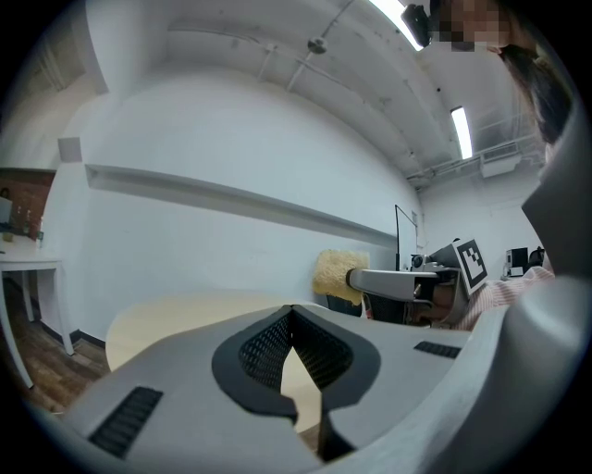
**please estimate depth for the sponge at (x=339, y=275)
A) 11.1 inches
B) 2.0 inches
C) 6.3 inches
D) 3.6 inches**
C

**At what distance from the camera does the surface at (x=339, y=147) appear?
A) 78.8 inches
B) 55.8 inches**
B

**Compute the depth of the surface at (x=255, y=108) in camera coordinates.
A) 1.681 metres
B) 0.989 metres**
B

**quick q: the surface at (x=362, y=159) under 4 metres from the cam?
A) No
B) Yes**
B

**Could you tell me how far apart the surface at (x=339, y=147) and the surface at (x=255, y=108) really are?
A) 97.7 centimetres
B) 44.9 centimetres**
A

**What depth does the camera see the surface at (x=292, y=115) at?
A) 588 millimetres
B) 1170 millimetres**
B

